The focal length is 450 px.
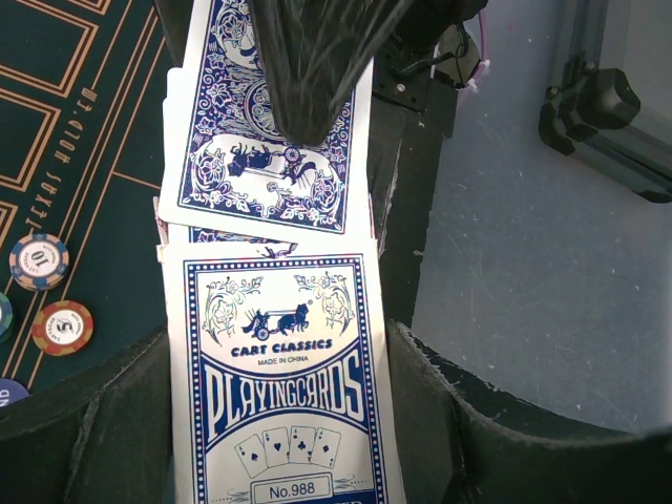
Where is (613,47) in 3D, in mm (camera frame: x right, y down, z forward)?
(302, -223, 507)

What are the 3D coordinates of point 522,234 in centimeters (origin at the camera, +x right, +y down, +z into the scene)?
(21.5, -2.0, 53.5)

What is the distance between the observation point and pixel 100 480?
78 mm

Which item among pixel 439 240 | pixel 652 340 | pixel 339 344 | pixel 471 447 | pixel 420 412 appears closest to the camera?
pixel 471 447

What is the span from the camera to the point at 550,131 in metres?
0.561

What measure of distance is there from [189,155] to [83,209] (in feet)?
0.939

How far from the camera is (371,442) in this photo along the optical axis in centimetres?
13.0

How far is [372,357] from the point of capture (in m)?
0.136

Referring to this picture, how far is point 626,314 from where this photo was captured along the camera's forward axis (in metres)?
0.571

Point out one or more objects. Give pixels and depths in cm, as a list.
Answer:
- blue-backed card (263,137): 14.1 cm

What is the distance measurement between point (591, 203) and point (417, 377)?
57.8 centimetres

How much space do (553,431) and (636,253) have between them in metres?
0.644

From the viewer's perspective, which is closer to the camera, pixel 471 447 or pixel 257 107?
pixel 471 447

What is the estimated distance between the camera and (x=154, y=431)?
10.7cm

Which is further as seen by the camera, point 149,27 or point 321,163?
point 149,27

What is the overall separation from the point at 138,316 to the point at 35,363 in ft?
0.266

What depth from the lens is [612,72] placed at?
0.493 meters

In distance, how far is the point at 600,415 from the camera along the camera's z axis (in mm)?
523
